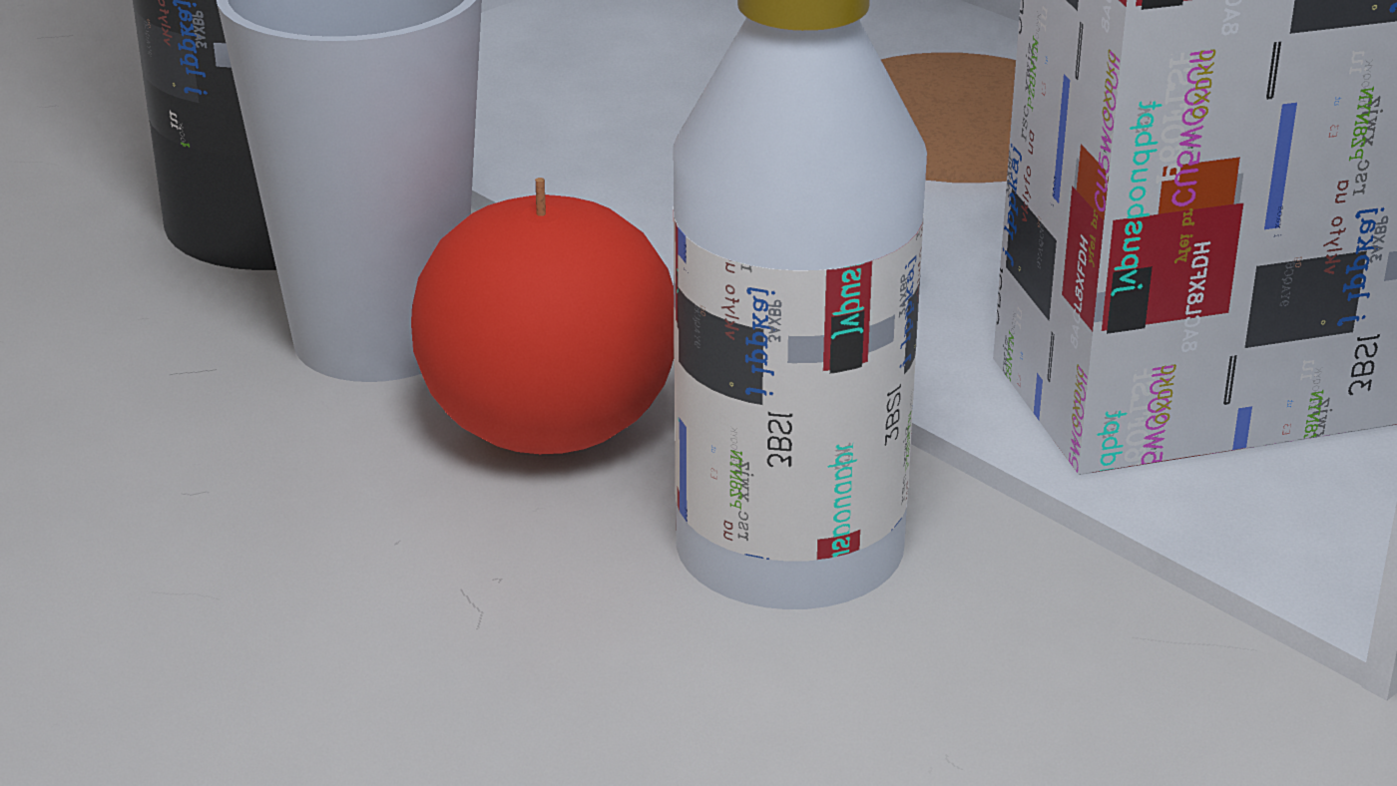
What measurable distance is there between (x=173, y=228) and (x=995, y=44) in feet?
1.028

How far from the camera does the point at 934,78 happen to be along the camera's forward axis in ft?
2.724

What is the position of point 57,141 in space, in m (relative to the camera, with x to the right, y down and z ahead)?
(-0.223, -0.088, 0.812)

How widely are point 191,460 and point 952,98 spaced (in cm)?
31.2

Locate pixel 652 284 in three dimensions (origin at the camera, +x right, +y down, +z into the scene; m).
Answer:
(-0.012, -0.029, 0.619)

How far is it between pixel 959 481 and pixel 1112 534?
49 millimetres

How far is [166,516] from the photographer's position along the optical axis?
61.9cm

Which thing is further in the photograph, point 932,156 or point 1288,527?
point 932,156

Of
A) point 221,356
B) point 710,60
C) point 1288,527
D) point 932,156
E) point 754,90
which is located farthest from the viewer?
point 710,60

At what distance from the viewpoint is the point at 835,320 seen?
0.541 m

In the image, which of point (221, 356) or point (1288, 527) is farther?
point (221, 356)

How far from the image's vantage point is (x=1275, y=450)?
0.633 meters

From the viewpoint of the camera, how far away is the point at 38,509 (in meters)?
0.622

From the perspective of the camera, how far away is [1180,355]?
2.001ft

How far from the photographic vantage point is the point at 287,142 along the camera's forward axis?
0.632 meters

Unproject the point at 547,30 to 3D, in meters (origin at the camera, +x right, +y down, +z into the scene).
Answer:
(-0.057, -0.136, 0.877)

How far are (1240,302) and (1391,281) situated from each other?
0.143 ft

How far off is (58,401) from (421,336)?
12.0cm

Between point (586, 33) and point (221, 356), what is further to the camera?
point (586, 33)

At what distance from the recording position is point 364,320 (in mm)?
663

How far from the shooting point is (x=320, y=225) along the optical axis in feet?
2.117

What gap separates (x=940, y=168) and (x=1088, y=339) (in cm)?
17.9

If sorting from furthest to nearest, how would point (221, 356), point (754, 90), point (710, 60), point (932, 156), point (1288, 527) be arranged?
point (710, 60) > point (932, 156) > point (221, 356) > point (1288, 527) > point (754, 90)
